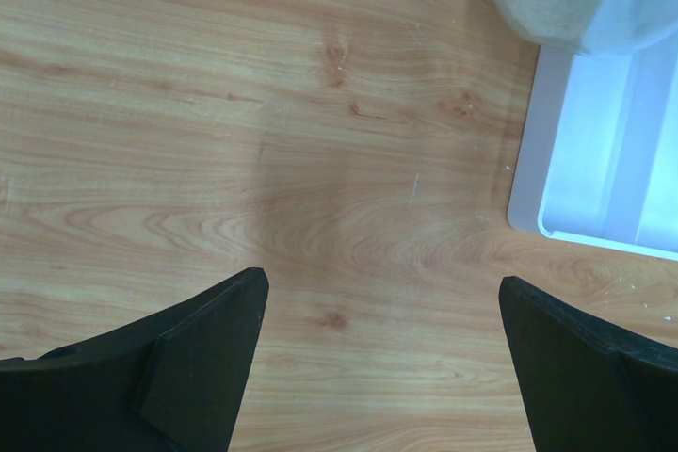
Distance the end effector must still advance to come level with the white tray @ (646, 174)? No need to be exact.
Approximately 16 centimetres.
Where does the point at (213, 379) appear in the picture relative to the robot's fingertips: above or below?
Below.
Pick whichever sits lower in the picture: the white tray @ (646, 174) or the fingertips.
The fingertips.
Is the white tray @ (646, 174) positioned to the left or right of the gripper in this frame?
Right.
